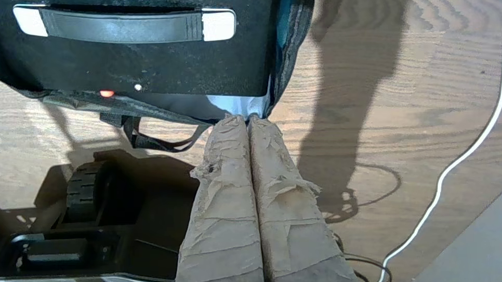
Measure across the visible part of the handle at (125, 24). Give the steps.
Actual size ~ 19.5 cm
Endpoints: (18, 22), (235, 27)
Apparent size = sqrt((235 - 18)**2 + (27 - 22)**2) = 217 px
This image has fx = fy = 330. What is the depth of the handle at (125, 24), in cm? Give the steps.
Distance = focal length * actual size / apparent size = 330 * 19.5 / 217 = 29.7 cm
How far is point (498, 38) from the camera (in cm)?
44.0
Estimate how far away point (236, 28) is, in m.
0.29
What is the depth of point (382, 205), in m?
0.73
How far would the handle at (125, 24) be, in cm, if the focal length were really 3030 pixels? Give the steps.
Distance = focal length * actual size / apparent size = 3030 * 19.5 / 217 = 272.3 cm
